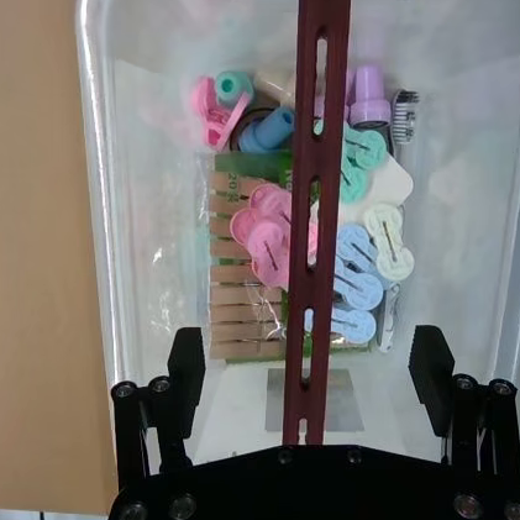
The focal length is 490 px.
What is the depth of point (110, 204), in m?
0.218
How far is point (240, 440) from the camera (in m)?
0.299
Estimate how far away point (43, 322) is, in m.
0.438
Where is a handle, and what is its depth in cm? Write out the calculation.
Pixel: (319, 143)
Endpoints: (291, 218), (338, 221)
Size in pixels = √((338 - 291)² + (221 - 218)²) = 47 px
Actual size ≈ 1.8 cm
Depth = focal length · actual size / size in pixels = 490 · 1.8 / 47 = 18.8 cm
